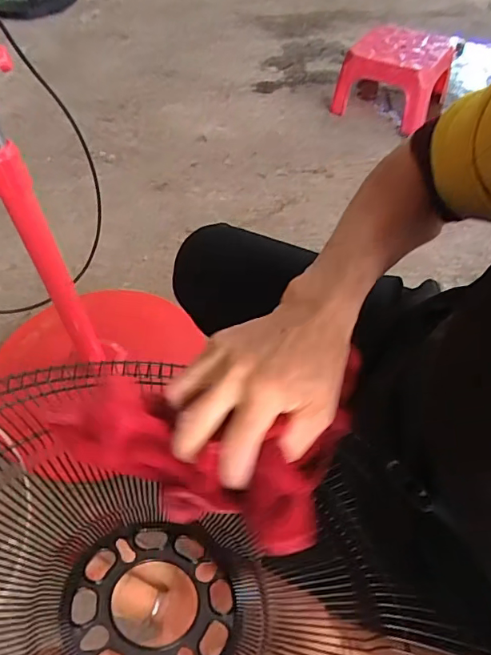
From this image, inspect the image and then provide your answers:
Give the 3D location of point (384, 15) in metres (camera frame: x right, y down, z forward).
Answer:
(0.624, -1.402, 2.239)

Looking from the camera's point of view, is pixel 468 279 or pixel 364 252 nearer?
pixel 364 252

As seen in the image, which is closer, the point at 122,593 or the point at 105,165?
the point at 122,593

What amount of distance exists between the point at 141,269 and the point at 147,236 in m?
0.116

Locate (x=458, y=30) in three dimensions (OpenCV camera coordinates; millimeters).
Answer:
(837, -1167, 1954)

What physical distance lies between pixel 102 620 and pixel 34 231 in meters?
0.571

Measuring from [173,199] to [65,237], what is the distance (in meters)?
0.302

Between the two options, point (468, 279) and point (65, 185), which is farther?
point (65, 185)

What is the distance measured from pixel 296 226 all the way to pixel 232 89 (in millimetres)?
815

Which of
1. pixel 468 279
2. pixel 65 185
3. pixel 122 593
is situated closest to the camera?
pixel 122 593

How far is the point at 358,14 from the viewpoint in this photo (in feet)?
7.159

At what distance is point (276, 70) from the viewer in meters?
1.817

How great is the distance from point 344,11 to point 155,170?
1367 millimetres

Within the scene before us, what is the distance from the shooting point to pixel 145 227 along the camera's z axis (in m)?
1.258

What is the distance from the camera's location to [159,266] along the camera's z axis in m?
1.173

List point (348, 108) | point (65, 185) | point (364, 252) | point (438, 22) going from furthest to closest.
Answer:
point (438, 22)
point (348, 108)
point (65, 185)
point (364, 252)

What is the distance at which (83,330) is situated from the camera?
2.791 feet

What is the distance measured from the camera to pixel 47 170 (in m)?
1.403

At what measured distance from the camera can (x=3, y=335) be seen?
1060 mm

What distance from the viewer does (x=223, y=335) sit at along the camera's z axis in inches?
12.90

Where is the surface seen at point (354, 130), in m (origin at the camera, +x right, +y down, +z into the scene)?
(0.343, -0.620, 1.564)

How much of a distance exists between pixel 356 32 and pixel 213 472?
228.2 cm

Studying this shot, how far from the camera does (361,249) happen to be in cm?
36.8
